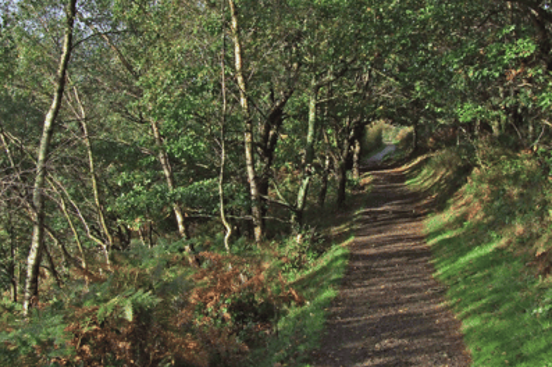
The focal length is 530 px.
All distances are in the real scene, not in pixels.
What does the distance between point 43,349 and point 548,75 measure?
392 inches

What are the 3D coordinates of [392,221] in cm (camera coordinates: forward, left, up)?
(1991, -438, -143)

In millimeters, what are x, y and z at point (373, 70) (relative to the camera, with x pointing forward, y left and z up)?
(16398, -3001, 3492)

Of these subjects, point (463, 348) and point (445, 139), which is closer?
point (463, 348)

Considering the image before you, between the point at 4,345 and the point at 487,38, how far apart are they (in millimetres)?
11830

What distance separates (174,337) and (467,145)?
1914 centimetres

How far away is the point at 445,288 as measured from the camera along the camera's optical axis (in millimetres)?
11587

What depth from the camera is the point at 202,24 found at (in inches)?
565

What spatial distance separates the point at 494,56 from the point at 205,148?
793 centimetres

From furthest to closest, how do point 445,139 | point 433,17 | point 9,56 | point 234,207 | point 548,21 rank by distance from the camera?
point 445,139
point 234,207
point 433,17
point 548,21
point 9,56

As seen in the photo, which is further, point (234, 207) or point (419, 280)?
point (234, 207)

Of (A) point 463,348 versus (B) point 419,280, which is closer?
(A) point 463,348

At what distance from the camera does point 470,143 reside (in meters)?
22.6

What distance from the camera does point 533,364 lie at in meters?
7.10

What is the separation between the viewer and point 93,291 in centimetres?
738

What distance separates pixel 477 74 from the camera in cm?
1194

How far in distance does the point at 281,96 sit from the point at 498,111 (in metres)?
7.19

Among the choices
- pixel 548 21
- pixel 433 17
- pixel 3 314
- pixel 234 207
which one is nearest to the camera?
pixel 3 314

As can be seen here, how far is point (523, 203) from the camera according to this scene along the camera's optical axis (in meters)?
12.8

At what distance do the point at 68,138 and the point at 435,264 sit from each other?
9291 mm

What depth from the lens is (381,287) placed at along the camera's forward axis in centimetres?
1245

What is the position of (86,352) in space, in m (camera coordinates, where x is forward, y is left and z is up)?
(6.94, 2.46, -2.20)

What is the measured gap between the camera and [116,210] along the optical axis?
51.7 feet
